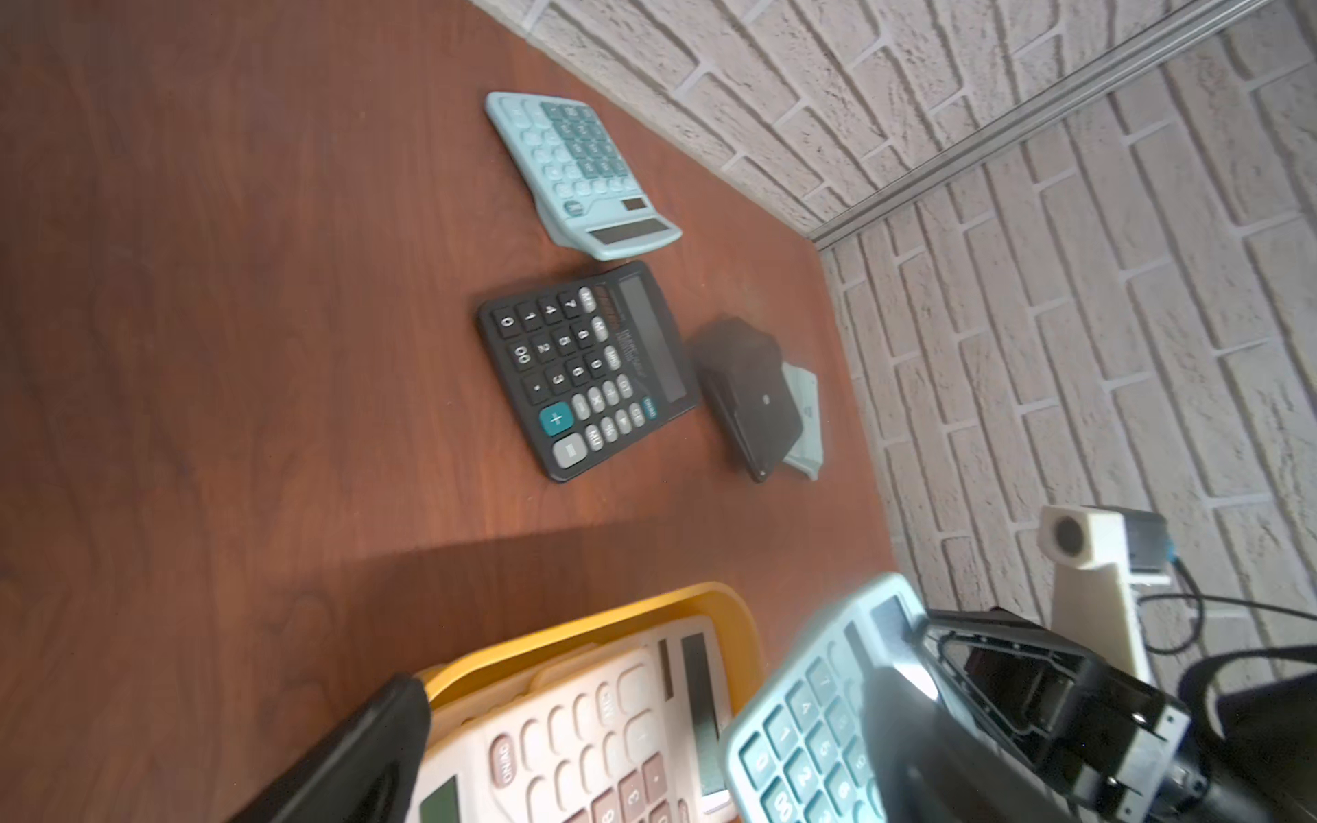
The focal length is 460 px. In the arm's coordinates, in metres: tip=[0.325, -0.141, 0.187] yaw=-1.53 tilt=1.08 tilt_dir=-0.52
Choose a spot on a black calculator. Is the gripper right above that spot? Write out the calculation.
Black calculator: at (597, 375)
Spot straight below the gripper: (373, 647)
Gap right in the picture ≈ 0.106 m
Gap up in the picture ≈ 0.161 m
Picture right, in the arm's axes = (cos(yaw), sin(yaw)) = (cos(-1.53), sin(-1.53)) = (0.041, -0.999)
Picture up, in the arm's axes = (-sin(yaw), cos(yaw)) = (0.999, 0.041)
Move = gap right * picture right + gap up * picture up = 0.106 * (0.041, -0.999) + 0.161 * (0.999, 0.041) = (0.165, -0.099) m
Goal = tip + move = (0.325, -0.141) + (0.165, -0.099) = (0.490, -0.240) m
Length of the move = sqrt(0.165^2 + (-0.099)^2) = 0.192 m
Lined up (within 0.02 m)? 0.192 >= 0.02, so no
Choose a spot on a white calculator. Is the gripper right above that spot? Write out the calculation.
White calculator: at (601, 747)
Spot straight below the gripper: (373, 647)
Gap right in the picture ≈ 0.083 m
Gap up in the picture ≈ -0.039 m
Picture right, in the arm's axes = (cos(yaw), sin(yaw)) = (cos(-1.53), sin(-1.53)) = (0.041, -0.999)
Picture up, in the arm's axes = (-sin(yaw), cos(yaw)) = (0.999, 0.041)
Move = gap right * picture right + gap up * picture up = 0.083 * (0.041, -0.999) + (-0.039) * (0.999, 0.041) = (-0.036, -0.085) m
Goal = tip + move = (0.325, -0.141) + (-0.036, -0.085) = (0.289, -0.226) m
Length of the move = sqrt((-0.036)^2 + (-0.085)^2) = 0.092 m
Lined up (within 0.02 m)? 0.092 >= 0.02, so no
